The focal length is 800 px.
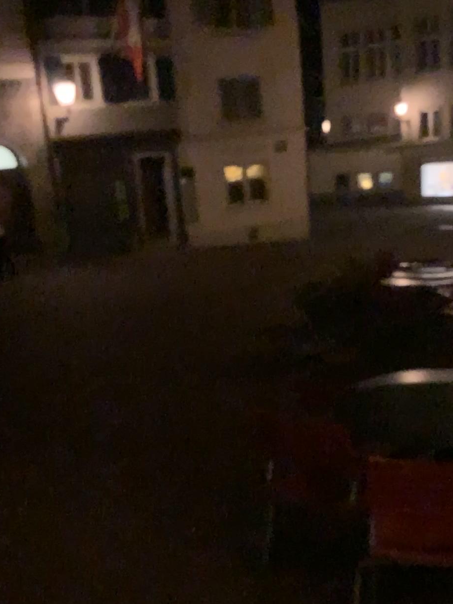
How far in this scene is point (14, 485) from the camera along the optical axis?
4.48 meters

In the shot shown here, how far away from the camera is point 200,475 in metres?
4.56

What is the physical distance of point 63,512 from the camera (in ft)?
13.4

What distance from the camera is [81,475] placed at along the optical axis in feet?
15.1

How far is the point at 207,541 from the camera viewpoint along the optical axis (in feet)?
12.1

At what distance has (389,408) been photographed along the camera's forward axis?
3036mm

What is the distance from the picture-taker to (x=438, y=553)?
8.82 feet

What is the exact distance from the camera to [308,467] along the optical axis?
9.99 feet

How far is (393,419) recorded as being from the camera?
301 centimetres
